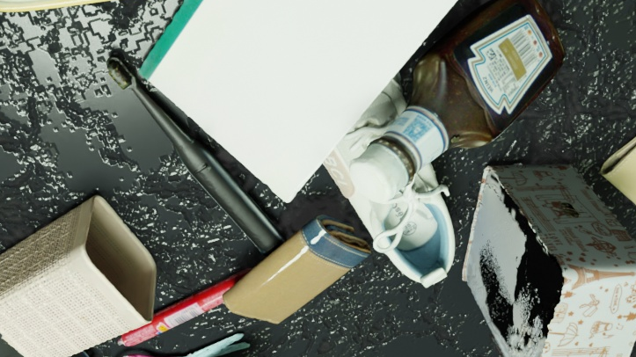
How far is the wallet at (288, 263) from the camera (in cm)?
70.5
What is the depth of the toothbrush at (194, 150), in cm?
64.3
